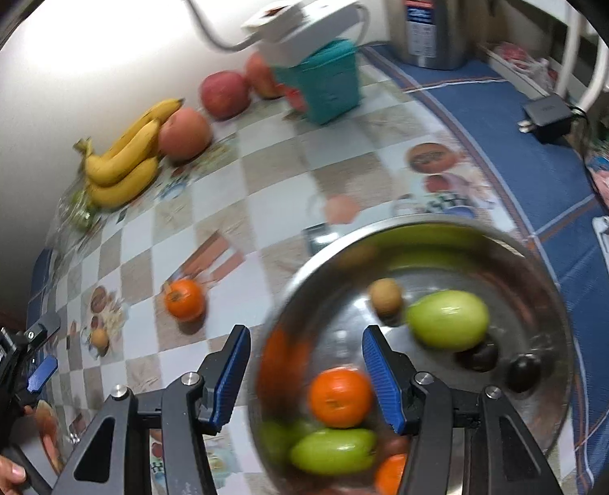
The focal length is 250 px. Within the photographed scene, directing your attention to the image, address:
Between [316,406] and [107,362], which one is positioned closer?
[316,406]

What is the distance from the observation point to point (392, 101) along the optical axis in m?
0.254

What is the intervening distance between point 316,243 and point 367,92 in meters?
0.219

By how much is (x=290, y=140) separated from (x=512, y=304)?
0.266m

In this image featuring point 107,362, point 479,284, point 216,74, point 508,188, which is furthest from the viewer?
point 216,74

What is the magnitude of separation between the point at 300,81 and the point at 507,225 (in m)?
0.232

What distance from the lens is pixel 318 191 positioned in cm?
22.3

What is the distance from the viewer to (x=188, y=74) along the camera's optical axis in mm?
308

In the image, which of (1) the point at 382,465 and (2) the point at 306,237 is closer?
(1) the point at 382,465

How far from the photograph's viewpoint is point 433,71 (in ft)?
0.879

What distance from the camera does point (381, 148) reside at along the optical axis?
8.92 inches

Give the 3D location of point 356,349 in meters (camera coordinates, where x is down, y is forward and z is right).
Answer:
(0.072, 0.164, 0.037)

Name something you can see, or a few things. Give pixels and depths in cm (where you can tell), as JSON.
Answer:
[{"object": "green fruit", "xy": [449, 319], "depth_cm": 12.4}, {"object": "steel bowl", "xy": [551, 296]}, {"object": "loose orange", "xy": [184, 299], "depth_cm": 18.7}]

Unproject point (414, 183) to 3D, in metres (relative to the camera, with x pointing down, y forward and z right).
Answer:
(-0.058, 0.202, 0.097)

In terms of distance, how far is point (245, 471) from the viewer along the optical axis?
14.1 centimetres

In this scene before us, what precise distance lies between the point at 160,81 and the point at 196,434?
46.9 cm

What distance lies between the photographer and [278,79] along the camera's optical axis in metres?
0.239

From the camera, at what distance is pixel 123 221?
0.987ft
